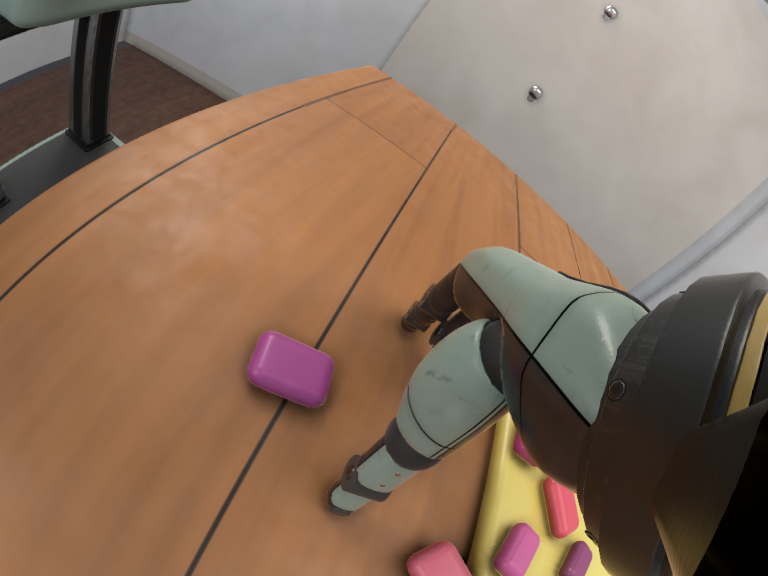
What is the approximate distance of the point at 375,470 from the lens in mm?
110

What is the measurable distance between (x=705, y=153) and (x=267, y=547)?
1.680 meters

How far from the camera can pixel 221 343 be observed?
15.2 centimetres

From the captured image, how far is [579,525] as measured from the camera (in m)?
0.180

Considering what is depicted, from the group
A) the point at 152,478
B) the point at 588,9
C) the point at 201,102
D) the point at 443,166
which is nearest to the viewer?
the point at 152,478

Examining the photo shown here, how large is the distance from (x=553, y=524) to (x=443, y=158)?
42.2 cm

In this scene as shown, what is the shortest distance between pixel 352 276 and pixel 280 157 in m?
0.120

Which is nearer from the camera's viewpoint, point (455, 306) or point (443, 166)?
point (455, 306)

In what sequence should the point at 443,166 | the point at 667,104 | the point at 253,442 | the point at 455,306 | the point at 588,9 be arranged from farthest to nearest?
the point at 667,104 → the point at 588,9 → the point at 443,166 → the point at 455,306 → the point at 253,442

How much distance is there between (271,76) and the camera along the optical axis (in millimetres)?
1303

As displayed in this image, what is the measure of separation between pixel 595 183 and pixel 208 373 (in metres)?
1.459

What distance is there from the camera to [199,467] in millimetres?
115

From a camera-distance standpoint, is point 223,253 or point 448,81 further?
point 448,81

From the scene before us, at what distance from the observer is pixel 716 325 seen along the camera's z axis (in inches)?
1.20

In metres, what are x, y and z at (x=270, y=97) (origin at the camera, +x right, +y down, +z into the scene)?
(-0.117, -0.196, 0.299)

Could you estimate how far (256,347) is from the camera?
152 millimetres

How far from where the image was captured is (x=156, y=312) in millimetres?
140

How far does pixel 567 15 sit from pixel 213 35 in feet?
5.172

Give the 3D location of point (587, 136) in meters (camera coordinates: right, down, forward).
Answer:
(0.782, -0.582, 1.051)

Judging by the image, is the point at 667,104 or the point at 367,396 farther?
the point at 667,104

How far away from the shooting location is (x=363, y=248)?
0.801ft

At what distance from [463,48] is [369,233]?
1165 millimetres

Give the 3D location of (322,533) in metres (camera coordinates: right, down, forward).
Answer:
(-0.028, 0.112, 0.125)
